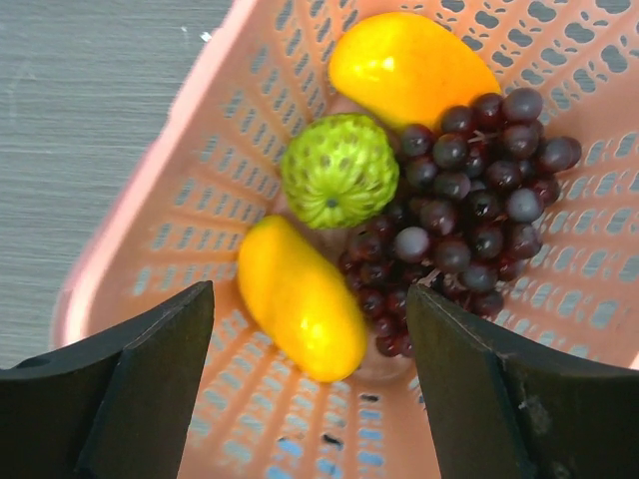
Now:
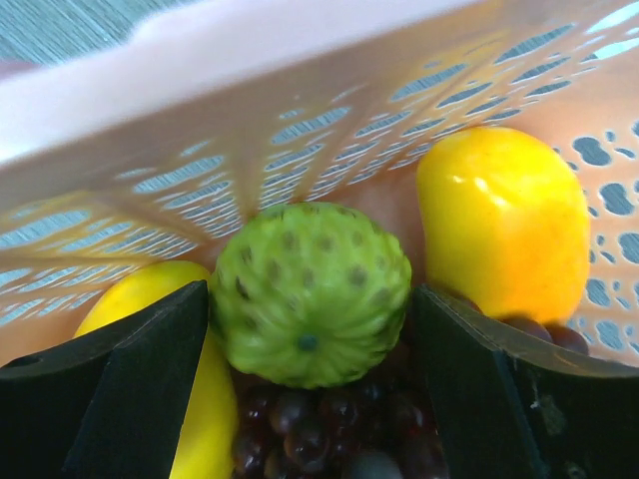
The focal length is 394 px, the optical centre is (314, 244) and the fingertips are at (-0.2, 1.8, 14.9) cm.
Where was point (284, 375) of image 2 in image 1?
[335, 223]
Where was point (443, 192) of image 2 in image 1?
[345, 83]
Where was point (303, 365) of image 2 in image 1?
[340, 214]
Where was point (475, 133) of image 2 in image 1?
[341, 40]
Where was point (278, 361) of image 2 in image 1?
[326, 217]
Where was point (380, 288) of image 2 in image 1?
[342, 159]
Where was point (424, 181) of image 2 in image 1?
[337, 83]
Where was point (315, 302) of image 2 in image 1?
[316, 183]
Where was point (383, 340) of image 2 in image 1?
[368, 182]
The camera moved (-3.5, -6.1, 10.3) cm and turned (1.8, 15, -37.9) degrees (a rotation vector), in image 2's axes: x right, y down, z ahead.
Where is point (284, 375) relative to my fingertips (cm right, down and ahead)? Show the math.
In image 1: (335, 223)
Lens distortion: small
Without the rotation = (335, 223) rotated by (-1.8, -15, 37.9) degrees = (243, 219)
Parallax in y = 219 - 375 = -156 px
Pixels from centre = 219 - 244 = -25 px
Depth = (focal length × move down - pixels from centre × move ahead) / parallax = (394 × (-6.1) - (-25) × 10.3) / (-156) = (-2403.4 - (-257.5)) / (-156) = -2145.9 / (-156) = 13.8 cm
Right of the camera = (x - centre x) × depth / focal length = (284 - 314) × 13.8 / 394 = -1.1 cm
Down from the camera = (y - centre y) × depth / focal length = (375 - 244) × 13.8 / 394 = 4.6 cm
Offset = (right, down, depth) - fingertips = (-1.1, 4.6, 13.8) - (-0.2, 1.8, 14.9) = (-0.9, 2.8, -1.1) cm
Is that point where the fingertips would close? maybe
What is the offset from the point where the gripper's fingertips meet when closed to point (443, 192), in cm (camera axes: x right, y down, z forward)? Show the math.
In image 1: (345, 83)
Lens distortion: small
Without the rotation = (345, 83) rotated by (-1.8, -15, 37.9) degrees = (335, 118)
Parallax in x = 335 - 443 = -108 px
Pixels from centre = 335 - 314 = 21 px
Depth = (focal length × move right - pixels from centre × move ahead) / parallax = (394 × (-3.5) - 21 × 10.3) / (-108) = (-1379 - 216.3) / (-108) = -1595.3 / (-108) = 14.8 cm
Right of the camera = (x - centre x) × depth / focal length = (443 - 314) × 14.8 / 394 = 4.8 cm
Down from the camera = (y - centre y) × depth / focal length = (192 - 244) × 14.8 / 394 = -2.0 cm
Offset = (right, down, depth) - fingertips = (4.8, -2.0, 14.8) - (-0.2, 1.8, 14.9) = (5.0, -3.8, -0.1) cm
Is that point where the fingertips would close? no
